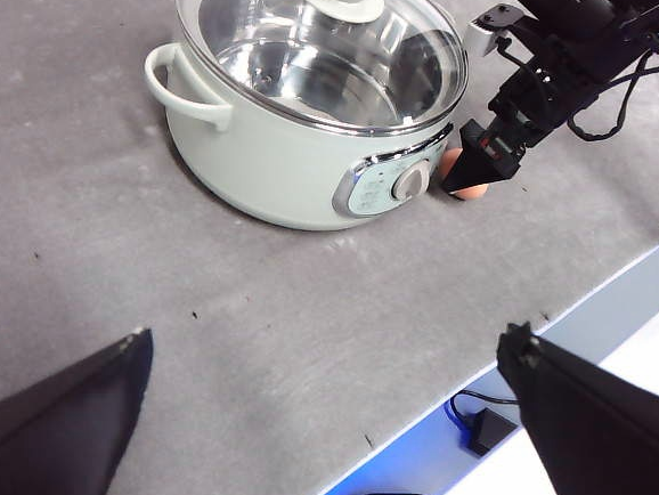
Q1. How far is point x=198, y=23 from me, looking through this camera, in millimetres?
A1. Around 377 millimeters.

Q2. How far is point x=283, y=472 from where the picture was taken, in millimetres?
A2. Around 351 millimeters.

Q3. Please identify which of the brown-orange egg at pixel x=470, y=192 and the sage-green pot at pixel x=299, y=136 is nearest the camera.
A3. The sage-green pot.

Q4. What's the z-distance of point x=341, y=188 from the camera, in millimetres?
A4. Around 395 millimeters.

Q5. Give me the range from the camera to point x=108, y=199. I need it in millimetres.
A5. Around 435 millimeters.

